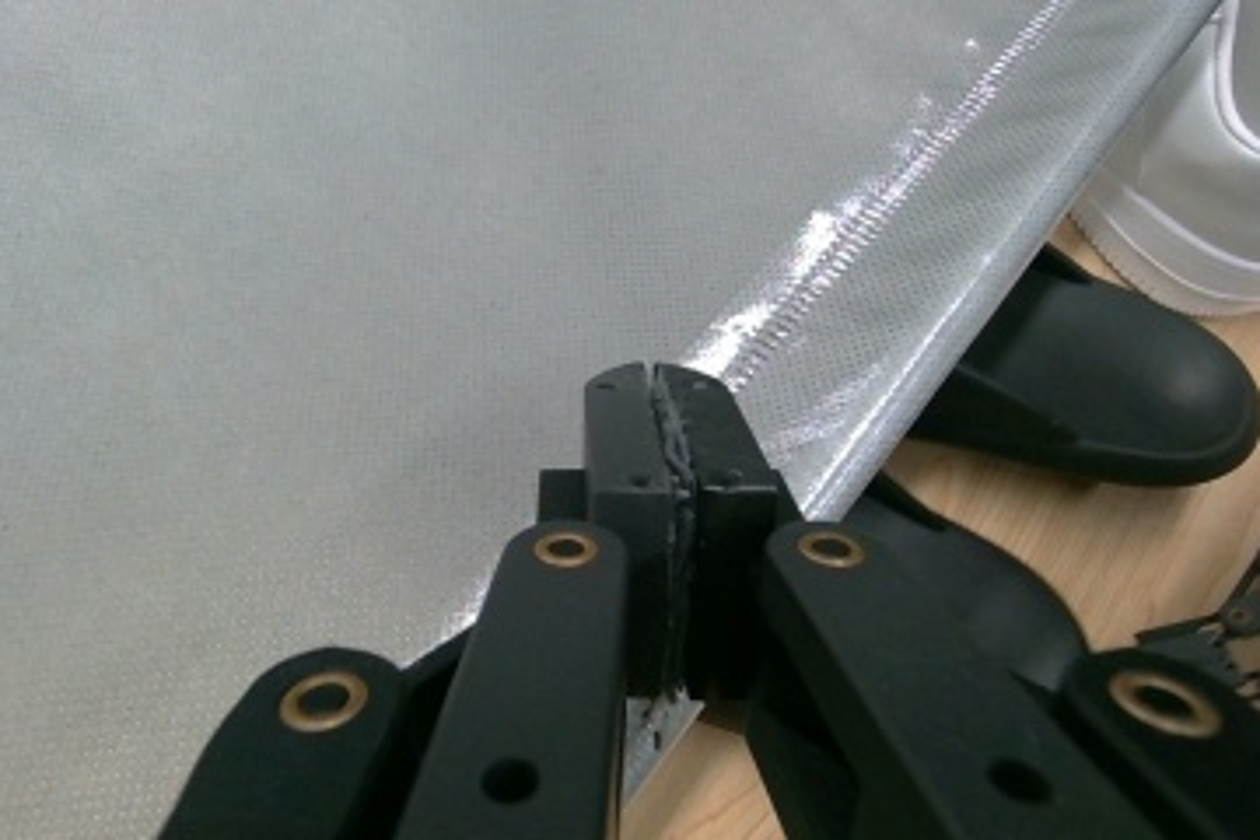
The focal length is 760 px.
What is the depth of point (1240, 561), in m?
0.31
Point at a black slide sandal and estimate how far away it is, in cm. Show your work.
Position in the image: (1097, 390)
Edges: (1065, 471), (1152, 303)
Size in the image = √((1152 − 1065)² + (471 − 303)²) = 189 px
Actual size ≈ 7.1 cm
Depth = focal length × actual size / size in the image = 760 × 7.1 / 189 = 28.6 cm
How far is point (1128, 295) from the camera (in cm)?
28.9
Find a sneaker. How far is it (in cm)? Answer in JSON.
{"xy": [1195, 211], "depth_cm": 32.0}
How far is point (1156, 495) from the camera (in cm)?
31.9
